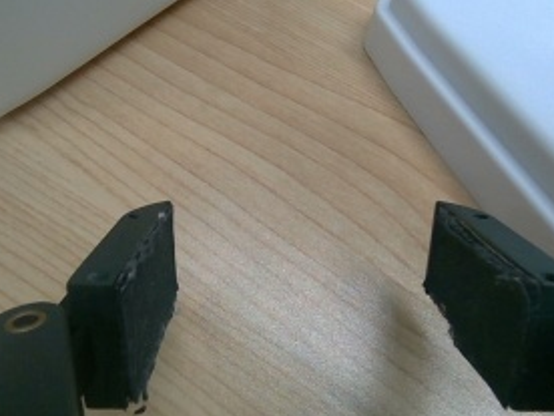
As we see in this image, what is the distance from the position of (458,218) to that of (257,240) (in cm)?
5.7

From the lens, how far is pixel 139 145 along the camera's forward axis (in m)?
0.14

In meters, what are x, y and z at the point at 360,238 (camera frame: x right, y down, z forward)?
(0.024, 0.009, 0.128)

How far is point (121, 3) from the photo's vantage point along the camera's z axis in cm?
15.2

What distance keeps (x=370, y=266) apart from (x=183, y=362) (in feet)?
0.18

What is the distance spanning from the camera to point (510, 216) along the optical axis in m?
0.12

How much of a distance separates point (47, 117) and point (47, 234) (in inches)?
1.83

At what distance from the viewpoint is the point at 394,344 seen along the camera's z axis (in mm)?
112

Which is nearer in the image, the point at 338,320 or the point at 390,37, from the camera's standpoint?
the point at 338,320

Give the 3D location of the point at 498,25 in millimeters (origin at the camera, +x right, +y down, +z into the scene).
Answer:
(68, -56, 136)

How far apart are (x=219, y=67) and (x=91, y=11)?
0.05m

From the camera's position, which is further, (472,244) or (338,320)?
(338,320)

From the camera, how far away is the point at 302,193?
0.443ft

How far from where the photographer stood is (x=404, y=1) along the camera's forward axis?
0.15 m

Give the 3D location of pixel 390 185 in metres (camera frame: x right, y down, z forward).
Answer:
(0.035, -0.007, 0.138)

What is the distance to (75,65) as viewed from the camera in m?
0.15

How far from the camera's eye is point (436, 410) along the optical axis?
104 mm

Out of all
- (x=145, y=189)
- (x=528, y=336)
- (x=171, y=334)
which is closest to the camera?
(x=528, y=336)

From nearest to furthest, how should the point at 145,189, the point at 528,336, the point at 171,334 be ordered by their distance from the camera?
the point at 528,336, the point at 171,334, the point at 145,189

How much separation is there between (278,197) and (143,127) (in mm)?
53

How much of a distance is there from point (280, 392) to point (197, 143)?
3.19 inches

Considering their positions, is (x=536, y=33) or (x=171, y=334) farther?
(x=536, y=33)

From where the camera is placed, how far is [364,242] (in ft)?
0.42
